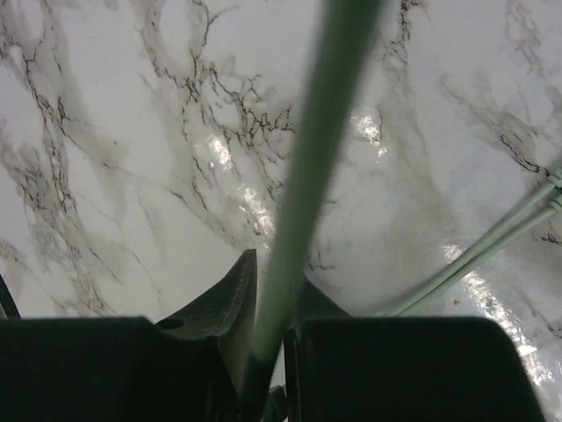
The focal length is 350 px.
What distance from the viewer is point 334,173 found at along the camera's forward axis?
16.8cm

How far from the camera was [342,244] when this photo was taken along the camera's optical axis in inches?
6.62

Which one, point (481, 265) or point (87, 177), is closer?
point (481, 265)

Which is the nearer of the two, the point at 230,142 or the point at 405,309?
the point at 405,309

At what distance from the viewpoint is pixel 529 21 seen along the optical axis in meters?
0.144

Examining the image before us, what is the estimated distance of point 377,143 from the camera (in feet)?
0.533

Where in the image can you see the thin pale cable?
(325, 131)

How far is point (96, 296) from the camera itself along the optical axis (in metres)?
0.210

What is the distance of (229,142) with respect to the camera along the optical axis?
183mm

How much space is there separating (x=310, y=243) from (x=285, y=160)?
0.044 metres

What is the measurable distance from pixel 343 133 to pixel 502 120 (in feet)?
0.225

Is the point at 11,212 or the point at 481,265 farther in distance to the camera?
the point at 11,212

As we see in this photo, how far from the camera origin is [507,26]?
5.76 inches

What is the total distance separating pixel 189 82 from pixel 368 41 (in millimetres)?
96

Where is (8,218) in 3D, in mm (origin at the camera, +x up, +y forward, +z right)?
(-4, 228, -184)

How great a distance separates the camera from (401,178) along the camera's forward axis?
0.525 feet

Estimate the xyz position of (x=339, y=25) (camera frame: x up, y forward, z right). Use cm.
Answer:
(9.2, 16.9, 2.8)

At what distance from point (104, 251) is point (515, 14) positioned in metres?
0.241
